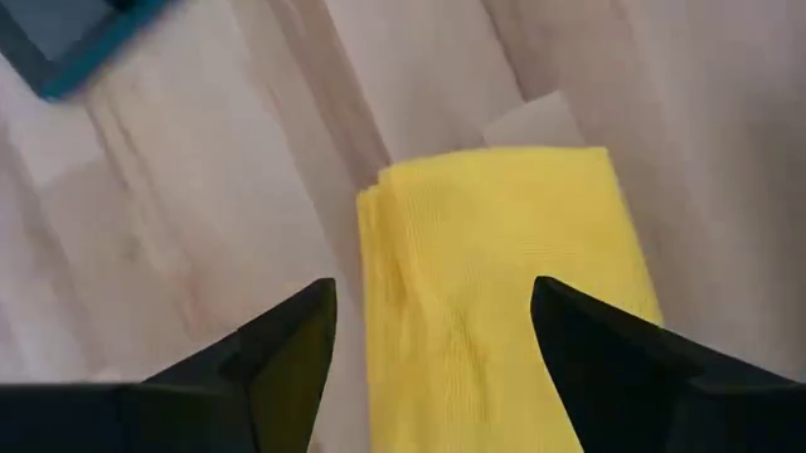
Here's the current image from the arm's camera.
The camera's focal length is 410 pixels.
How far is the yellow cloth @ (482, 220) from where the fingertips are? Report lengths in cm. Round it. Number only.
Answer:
9
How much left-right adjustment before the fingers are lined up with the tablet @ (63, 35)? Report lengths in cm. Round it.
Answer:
left 18
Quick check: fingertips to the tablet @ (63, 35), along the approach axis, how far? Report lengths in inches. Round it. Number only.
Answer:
5
